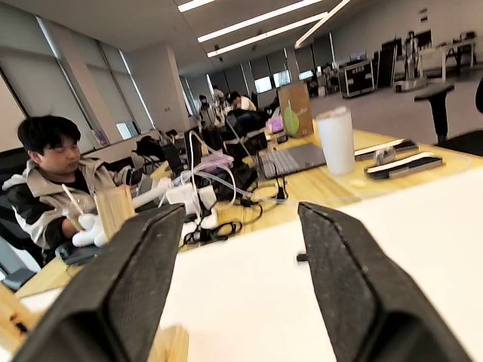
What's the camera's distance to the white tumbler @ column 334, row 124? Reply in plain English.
The white tumbler @ column 334, row 124 has a depth from the camera of 59.8 centimetres.
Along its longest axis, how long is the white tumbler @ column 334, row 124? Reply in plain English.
The object referred to as the white tumbler @ column 334, row 124 is roughly 17.8 centimetres long.
